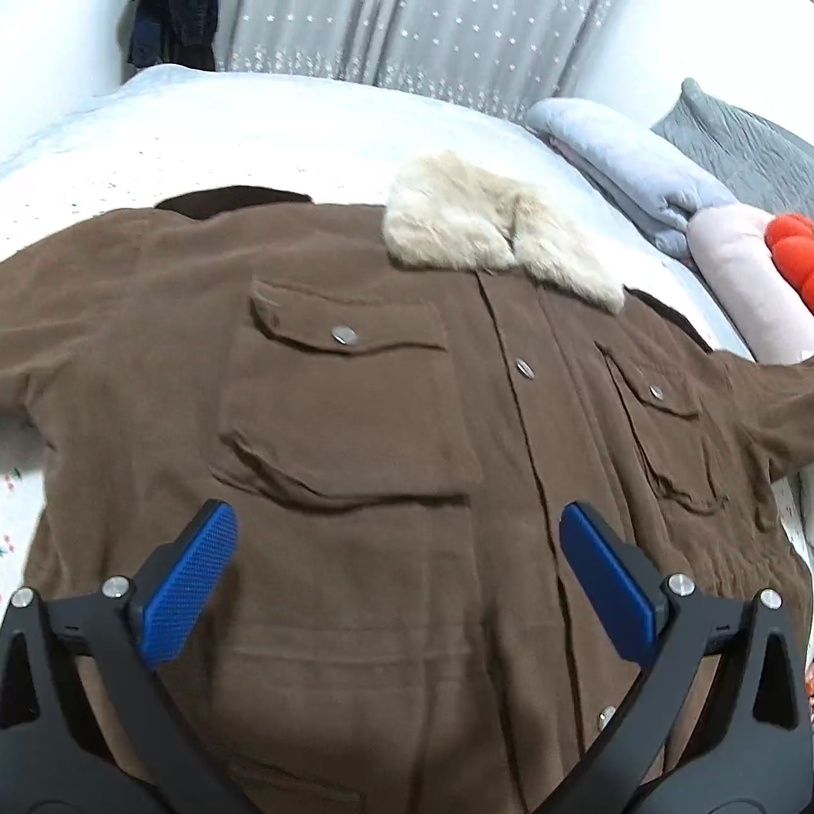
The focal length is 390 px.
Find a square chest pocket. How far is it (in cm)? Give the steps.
Location: (341, 402)
Edge pixels: (223, 385), (464, 417)
Size in the image = sqrt((464 - 223)^2 + (417 - 385)^2) = 243 px
Physical size: about 11.9 cm
Distance from the camera = focal length * physical size / size in the image = 390 * 11.9 / 243 = 19.1 cm
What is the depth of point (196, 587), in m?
0.078
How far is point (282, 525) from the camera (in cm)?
14.4
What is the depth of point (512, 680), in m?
0.126
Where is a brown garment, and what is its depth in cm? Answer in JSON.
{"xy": [400, 642], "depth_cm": 13.0}
